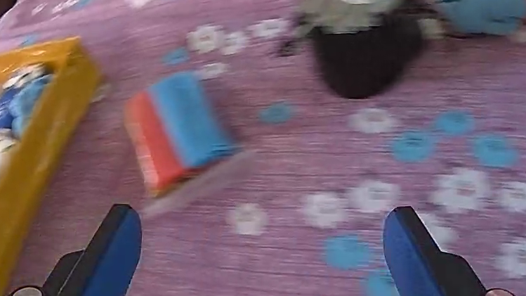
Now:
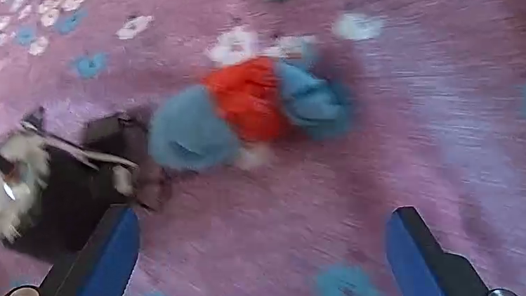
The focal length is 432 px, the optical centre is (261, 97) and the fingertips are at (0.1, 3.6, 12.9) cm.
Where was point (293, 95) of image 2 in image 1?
out of view
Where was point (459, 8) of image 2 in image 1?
out of view
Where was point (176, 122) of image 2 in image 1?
out of view
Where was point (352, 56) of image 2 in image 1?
out of view
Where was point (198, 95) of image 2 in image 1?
out of view
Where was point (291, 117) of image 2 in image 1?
out of view
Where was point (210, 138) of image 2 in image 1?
[513, 8]
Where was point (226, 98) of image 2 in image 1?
out of view
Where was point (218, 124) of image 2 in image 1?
[522, 0]
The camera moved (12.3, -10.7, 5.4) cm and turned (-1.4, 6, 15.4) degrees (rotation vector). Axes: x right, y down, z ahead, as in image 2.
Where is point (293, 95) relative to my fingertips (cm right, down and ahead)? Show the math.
In image 1: out of view, so can't triangulate
Estimated depth ≈ 16.7 cm
Right of the camera = (x − centre x) × depth ÷ focal length = (293 − 261) × 16.7 ÷ 432 = 1.2 cm
Down from the camera = (y − centre y) × depth ÷ focal length = (95 − 97) × 16.7 ÷ 432 = -0.1 cm
Offset = (right, down, depth) − fingertips = (1.2, -0.1, 16.7) − (0.1, 3.6, 12.9) = (1.1, -3.7, 3.8) cm
Is that point where the fingertips would close? no
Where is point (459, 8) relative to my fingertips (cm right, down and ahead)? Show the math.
In image 1: out of view, so can't triangulate
Estimated depth ≈ 17.7 cm
Right of the camera ≈ 8.9 cm
Down from the camera ≈ -4.0 cm
Offset = (right, down, depth) − fingertips = (8.9, -4.0, 17.7) − (0.1, 3.6, 12.9) = (8.8, -7.6, 4.8) cm
Is that point where the fingertips would close? no
